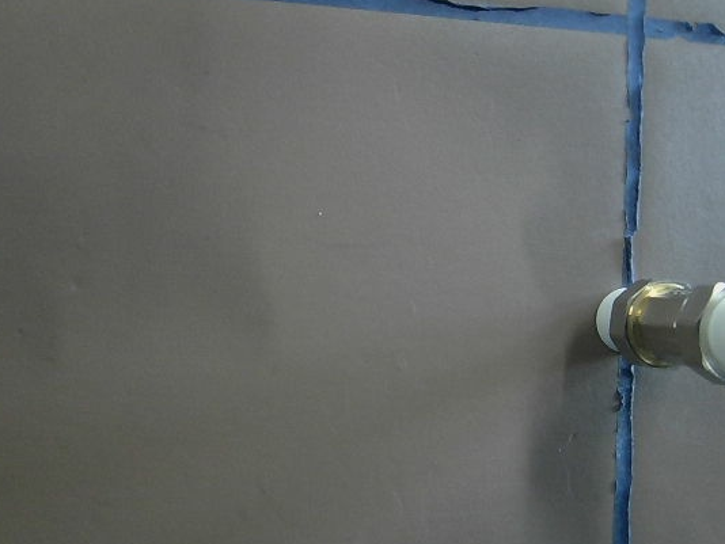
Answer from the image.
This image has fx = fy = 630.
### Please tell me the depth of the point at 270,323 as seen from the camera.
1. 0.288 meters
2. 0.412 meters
1

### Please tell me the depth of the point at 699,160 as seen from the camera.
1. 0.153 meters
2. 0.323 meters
2

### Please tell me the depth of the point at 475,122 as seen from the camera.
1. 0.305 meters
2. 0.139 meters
1

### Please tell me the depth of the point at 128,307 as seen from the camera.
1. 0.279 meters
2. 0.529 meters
1

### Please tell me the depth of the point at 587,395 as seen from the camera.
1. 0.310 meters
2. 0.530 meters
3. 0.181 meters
1

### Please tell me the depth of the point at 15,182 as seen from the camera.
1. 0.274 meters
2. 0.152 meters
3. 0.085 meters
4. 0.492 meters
1

